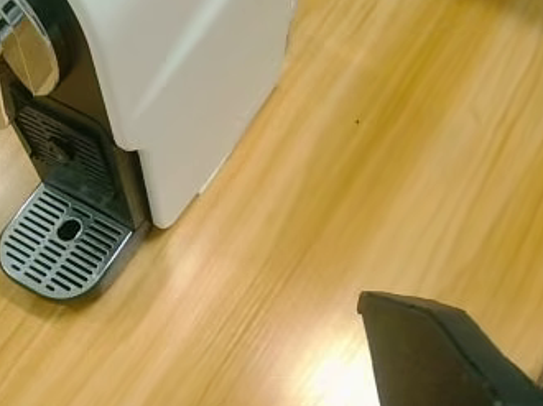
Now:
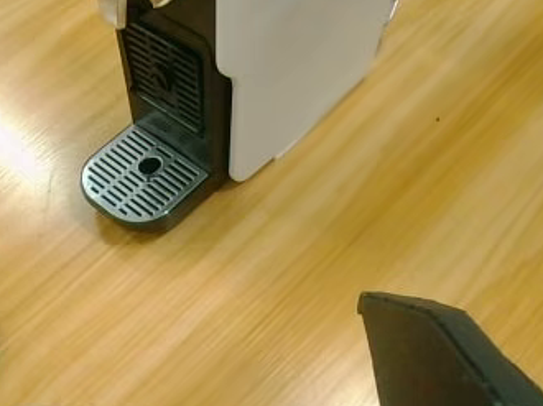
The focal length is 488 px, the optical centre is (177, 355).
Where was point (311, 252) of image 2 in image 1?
[252, 293]
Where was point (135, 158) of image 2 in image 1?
[52, 223]
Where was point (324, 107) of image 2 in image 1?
[241, 127]
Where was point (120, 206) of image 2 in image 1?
[46, 282]
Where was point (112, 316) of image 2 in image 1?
[61, 398]
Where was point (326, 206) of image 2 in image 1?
[259, 238]
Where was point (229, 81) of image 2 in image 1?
[134, 153]
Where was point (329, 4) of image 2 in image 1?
[226, 39]
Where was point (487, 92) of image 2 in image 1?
[405, 81]
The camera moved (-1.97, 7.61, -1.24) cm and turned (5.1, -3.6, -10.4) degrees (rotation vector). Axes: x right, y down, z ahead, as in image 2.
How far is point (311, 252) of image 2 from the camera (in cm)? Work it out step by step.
In image 1: (252, 293)
Lens distortion: small
Without the rotation = (252, 293) rotated by (-5.1, 3.6, 10.4) degrees = (289, 353)
Parallax in y = 353 - 252 = 101 px
Pixels from centre = 353 - 355 = -2 px
Depth = (focal length * move down - pixels from centre * move ahead) / parallax = (488 * 7.61 - (-2) * (-1.24)) / 101 = (3713.68 - 2.48) / 101 = 3711.2 / 101 = 36.7 cm
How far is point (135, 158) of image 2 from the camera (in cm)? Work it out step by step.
In image 1: (52, 223)
Lens distortion: small
Without the rotation = (52, 223) rotated by (-5.1, 3.6, 10.4) degrees = (107, 253)
Parallax in y = 253 - 158 = 95 px
Pixels from centre = 253 - 355 = -102 px
Depth = (focal length * move down - pixels from centre * move ahead) / parallax = (488 * 7.61 - (-102) * (-1.24)) / 95 = (3713.68 - 126.48) / 95 = 3587.2 / 95 = 37.8 cm
